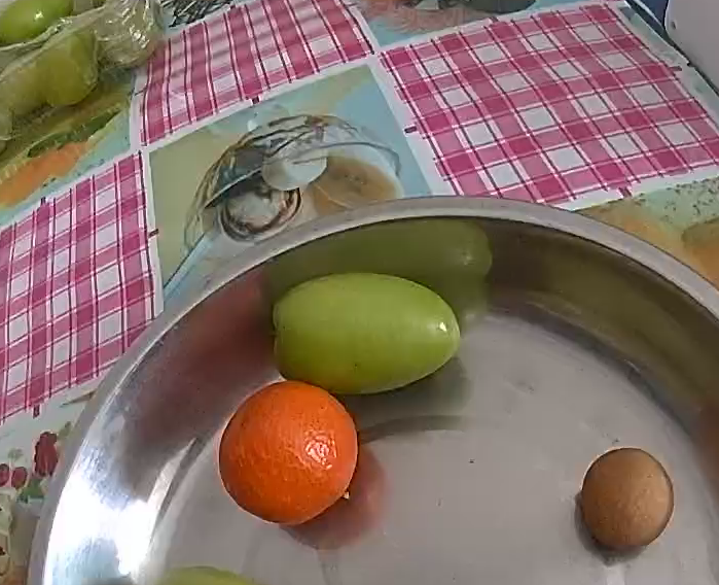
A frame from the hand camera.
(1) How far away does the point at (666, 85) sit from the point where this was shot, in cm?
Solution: Roughly 25.5 centimeters from the viewpoint.
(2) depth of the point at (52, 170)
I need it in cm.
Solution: Depth: 32.8 centimeters.
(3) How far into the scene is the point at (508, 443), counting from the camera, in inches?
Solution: Looks like 7.2 inches.
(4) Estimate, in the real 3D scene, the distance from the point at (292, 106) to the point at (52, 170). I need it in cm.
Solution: roughly 14.3 centimeters
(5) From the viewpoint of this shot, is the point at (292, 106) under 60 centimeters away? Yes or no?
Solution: Yes.
